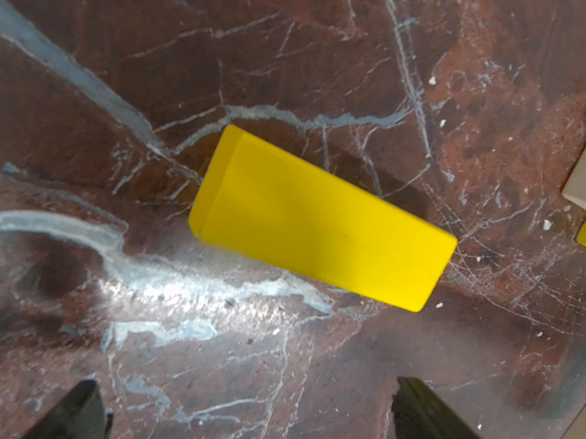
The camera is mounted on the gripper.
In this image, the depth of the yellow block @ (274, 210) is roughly 10 cm.
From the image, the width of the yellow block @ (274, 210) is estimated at 3 cm.
